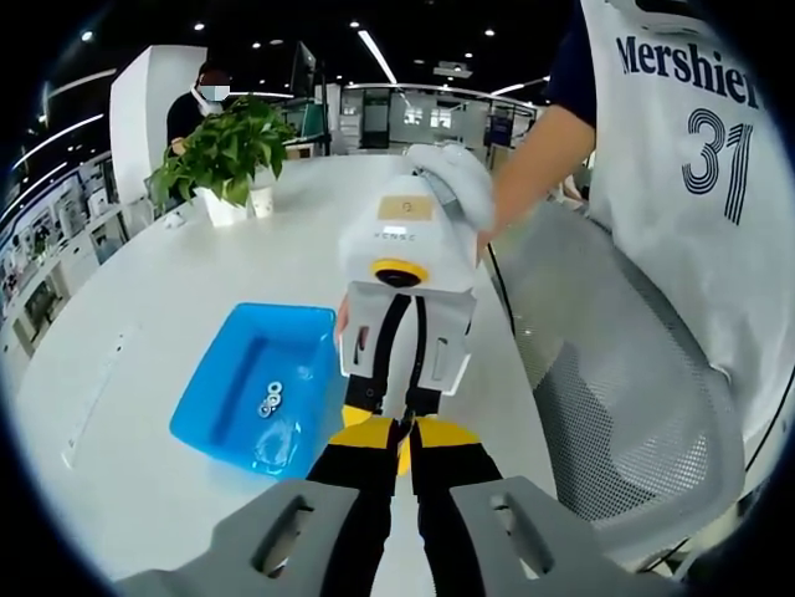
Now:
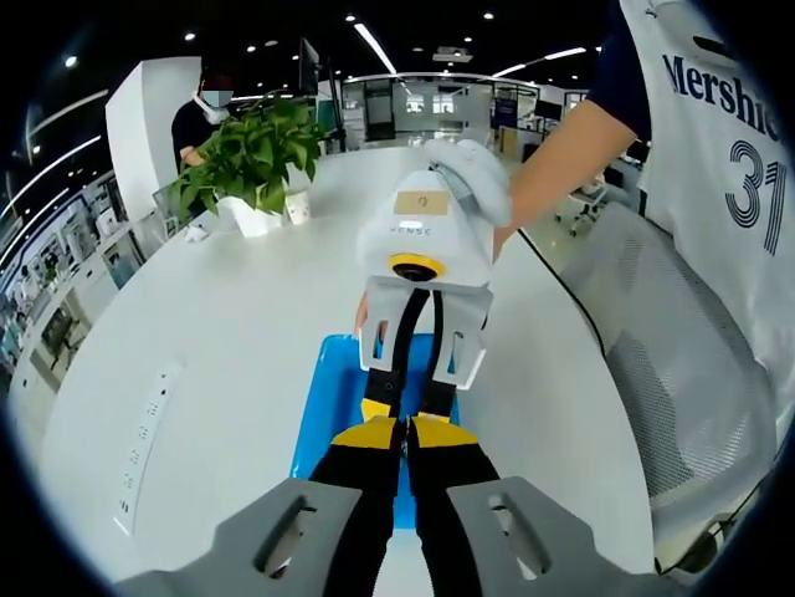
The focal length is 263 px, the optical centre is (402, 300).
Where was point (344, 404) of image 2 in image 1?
[246, 369]
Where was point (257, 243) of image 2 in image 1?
[224, 233]
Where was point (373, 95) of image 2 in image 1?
[371, 103]
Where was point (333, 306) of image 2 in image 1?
[265, 288]
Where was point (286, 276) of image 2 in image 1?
[236, 262]
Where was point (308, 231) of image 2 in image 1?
[271, 226]
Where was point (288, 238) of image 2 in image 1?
[253, 230]
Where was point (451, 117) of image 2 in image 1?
[447, 132]
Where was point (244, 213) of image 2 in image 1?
[214, 204]
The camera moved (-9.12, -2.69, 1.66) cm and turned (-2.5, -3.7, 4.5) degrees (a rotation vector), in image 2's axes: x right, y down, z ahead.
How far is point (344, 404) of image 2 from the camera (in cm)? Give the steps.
In image 1: (246, 369)
Lens distortion: too large to triangulate
Depth ≈ 24.1 cm
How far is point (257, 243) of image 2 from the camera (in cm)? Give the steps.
In image 1: (224, 233)
Lens distortion: too large to triangulate
Depth ≈ 54.2 cm
